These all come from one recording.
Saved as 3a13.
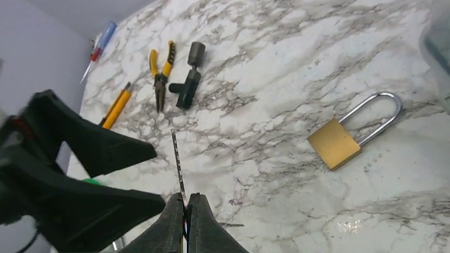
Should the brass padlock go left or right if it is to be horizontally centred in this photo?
left
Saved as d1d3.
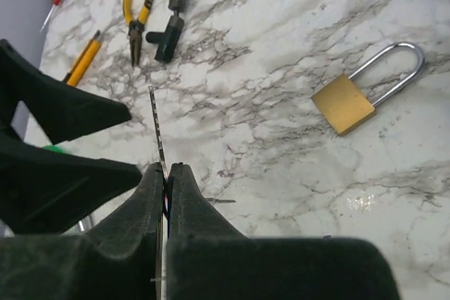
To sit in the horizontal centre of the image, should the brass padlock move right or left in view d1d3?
left
